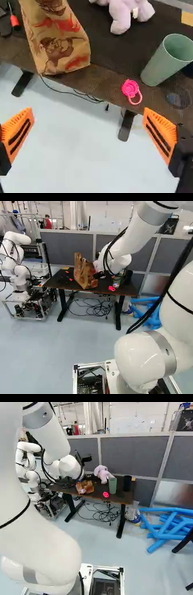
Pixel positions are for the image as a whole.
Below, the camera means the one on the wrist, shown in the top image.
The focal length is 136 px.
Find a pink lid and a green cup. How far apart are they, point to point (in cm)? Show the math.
Pink lid: at (130, 89), depth ≈ 45.6 cm
Green cup: at (169, 59), depth ≈ 34.6 cm
Offset in the image plane ≈ 10.4 cm
Depth offset = 45.6 - 34.6 = 11.0 cm
Distance = √(offset in the image plane² + depth offset²) = √(10.4² + 11.0²) = 15.1 cm
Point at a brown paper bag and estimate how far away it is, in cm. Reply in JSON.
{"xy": [57, 25], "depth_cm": 27.4}
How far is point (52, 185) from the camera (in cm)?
85.3
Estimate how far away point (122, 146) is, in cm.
99.3
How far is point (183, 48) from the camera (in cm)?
38.2
